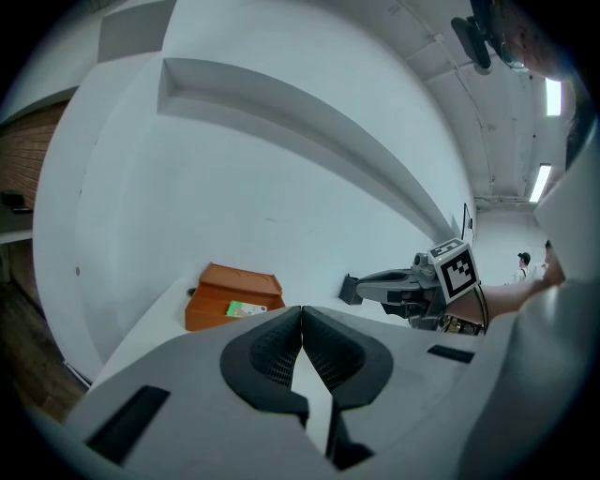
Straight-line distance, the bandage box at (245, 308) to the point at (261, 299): 71mm.
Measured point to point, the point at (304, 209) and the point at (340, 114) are 415mm apart.
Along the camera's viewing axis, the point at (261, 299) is 420mm out.
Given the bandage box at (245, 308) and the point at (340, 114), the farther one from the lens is the point at (340, 114).
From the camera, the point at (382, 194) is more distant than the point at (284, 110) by 307mm.
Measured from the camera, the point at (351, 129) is 498mm away.
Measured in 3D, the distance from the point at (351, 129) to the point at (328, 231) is 464mm.
